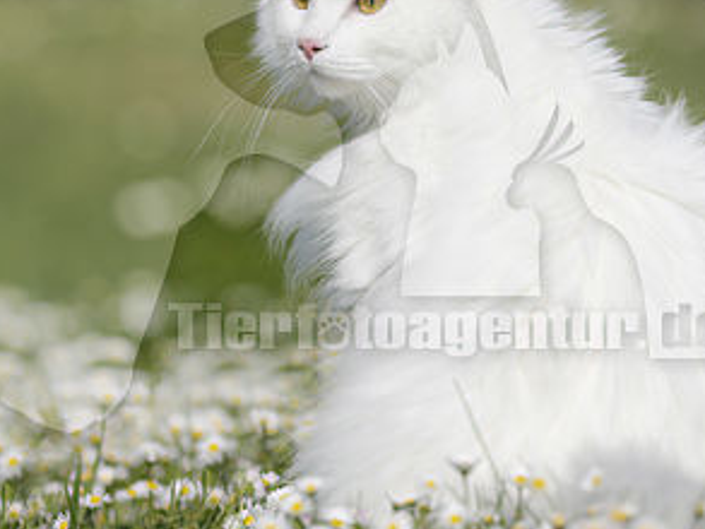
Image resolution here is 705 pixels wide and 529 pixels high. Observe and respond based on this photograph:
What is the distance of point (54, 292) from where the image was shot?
279 inches

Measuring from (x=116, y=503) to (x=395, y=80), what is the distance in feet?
3.88

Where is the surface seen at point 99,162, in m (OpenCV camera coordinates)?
(-1.41, -0.57, 8.09)

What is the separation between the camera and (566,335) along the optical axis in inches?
109

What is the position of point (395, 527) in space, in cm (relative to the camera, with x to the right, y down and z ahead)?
(8, 50, 279)

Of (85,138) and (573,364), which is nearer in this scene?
(573,364)

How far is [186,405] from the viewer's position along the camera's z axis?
4354mm

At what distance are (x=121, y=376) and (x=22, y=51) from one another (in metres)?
4.40

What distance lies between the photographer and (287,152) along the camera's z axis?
3.24 meters

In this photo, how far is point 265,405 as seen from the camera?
4261 millimetres

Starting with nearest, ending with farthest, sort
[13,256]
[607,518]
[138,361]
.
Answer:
[607,518] < [138,361] < [13,256]

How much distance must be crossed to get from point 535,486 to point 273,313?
7.55ft

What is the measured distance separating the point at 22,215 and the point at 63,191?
671 millimetres

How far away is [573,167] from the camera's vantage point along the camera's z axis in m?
2.79

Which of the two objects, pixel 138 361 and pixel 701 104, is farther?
pixel 138 361

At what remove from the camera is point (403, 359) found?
289cm

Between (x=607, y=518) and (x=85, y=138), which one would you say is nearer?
(x=607, y=518)

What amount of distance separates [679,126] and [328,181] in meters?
0.73

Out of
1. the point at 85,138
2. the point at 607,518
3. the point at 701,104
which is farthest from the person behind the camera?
the point at 85,138

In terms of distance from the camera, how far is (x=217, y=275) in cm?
710

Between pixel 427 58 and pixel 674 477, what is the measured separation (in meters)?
0.95

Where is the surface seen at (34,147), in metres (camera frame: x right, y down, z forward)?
(-1.76, -0.65, 8.02)

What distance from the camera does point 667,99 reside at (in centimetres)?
307
